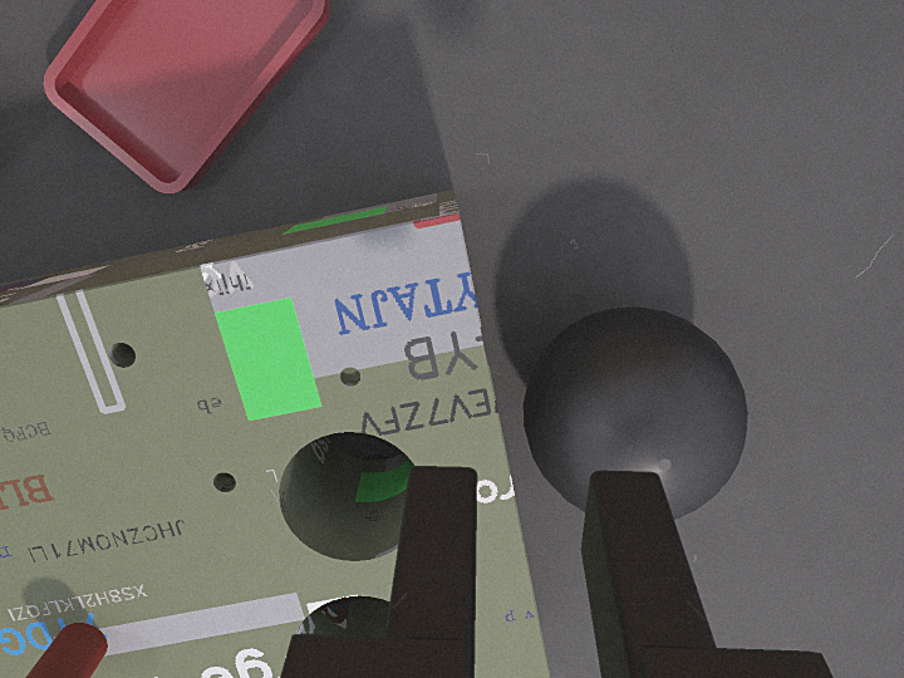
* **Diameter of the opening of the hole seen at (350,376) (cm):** 0.5
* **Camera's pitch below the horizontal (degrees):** 73
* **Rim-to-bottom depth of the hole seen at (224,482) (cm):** 0.8
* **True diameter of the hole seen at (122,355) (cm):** 0.7
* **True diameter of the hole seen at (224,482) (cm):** 0.6
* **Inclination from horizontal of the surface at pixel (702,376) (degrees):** 49
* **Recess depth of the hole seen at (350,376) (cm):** 0.3
